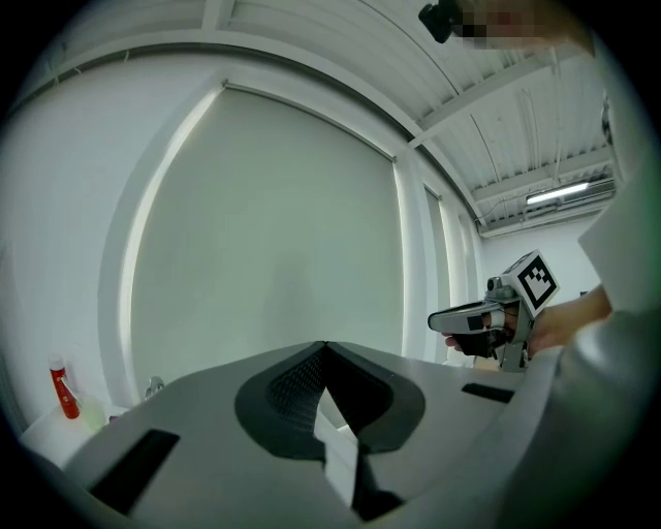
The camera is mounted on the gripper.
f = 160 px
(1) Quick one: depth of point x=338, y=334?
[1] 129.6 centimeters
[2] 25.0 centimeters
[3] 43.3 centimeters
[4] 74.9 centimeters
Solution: 4
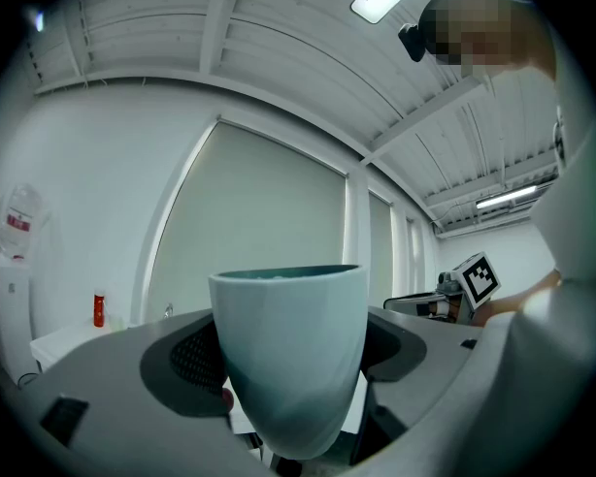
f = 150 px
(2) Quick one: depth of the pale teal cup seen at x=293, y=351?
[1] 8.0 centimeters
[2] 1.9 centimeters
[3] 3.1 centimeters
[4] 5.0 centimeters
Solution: 4
